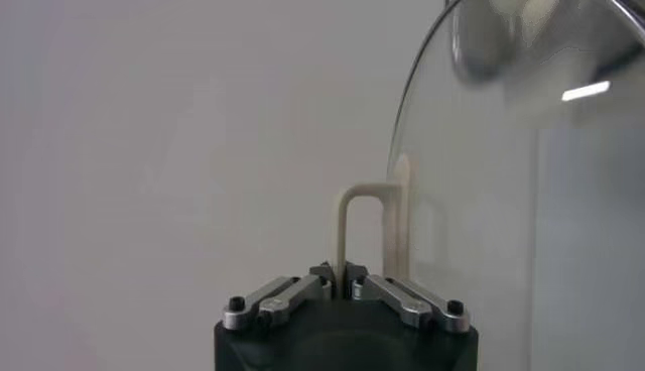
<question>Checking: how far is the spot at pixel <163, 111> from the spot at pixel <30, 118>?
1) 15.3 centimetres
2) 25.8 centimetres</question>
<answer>2)</answer>
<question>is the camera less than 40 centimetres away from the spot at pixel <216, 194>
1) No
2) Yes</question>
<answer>1)</answer>
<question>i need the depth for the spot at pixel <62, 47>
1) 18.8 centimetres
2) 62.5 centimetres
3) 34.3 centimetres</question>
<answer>2)</answer>
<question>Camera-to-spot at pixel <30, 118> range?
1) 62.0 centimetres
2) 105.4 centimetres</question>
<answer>1)</answer>
